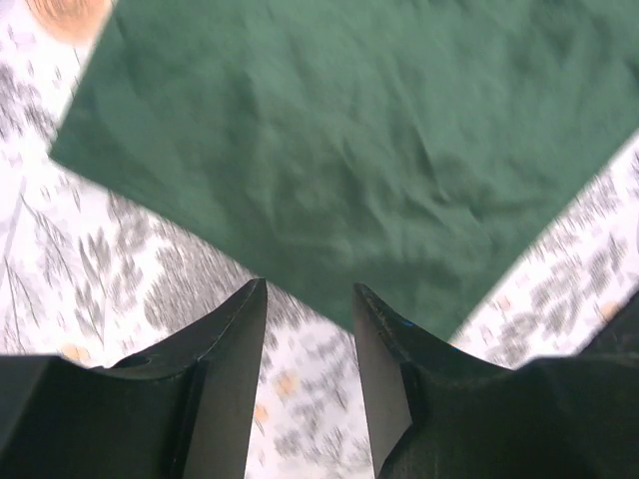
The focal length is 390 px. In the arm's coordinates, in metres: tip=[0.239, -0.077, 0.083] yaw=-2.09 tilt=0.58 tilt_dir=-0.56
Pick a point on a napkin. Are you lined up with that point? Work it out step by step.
Napkin: pixel (349, 150)
Spot straight below the gripper: (306, 240)
Error right in the image ≈ 0.022 m
Error up in the image ≈ 0.048 m
Image right, in the arm's axes = (cos(yaw), sin(yaw)) = (cos(-2.09), sin(-2.09)) = (-0.496, -0.868)
Image up, in the arm's axes = (-sin(yaw), cos(yaw)) = (0.868, -0.496)
Move = error right × image right + error up × image up = 0.022 × (-0.496, -0.868) + 0.048 × (0.868, -0.496) = (0.031, -0.043) m
Goal = tip + move = (0.239, -0.077) + (0.031, -0.043) = (0.270, -0.120) m
Distance to move = √(0.031² + (-0.043)²) = 0.053 m
Lined up (within 0.02 m)? 0.053 ≥ 0.02, so no
